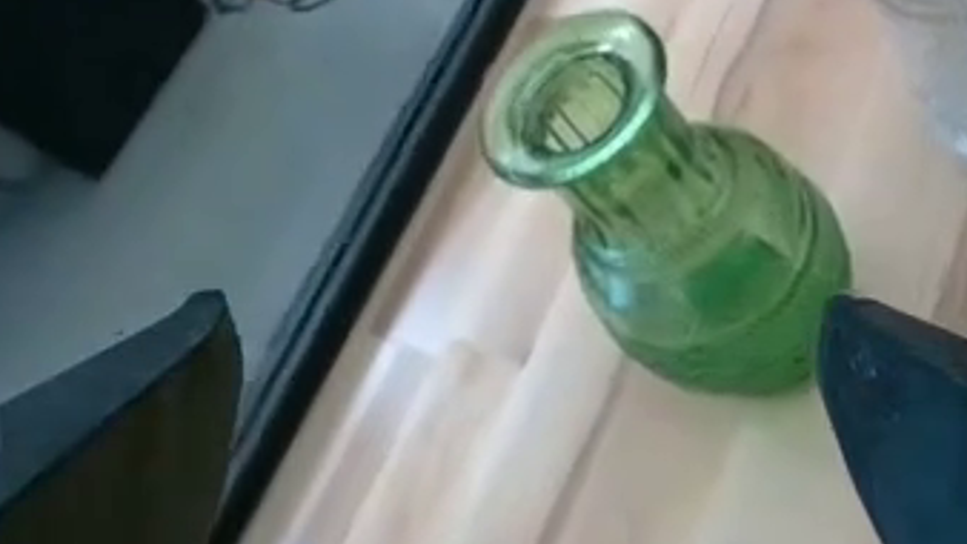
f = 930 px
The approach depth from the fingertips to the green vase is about 126 mm.
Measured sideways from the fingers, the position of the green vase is 48 mm to the right.
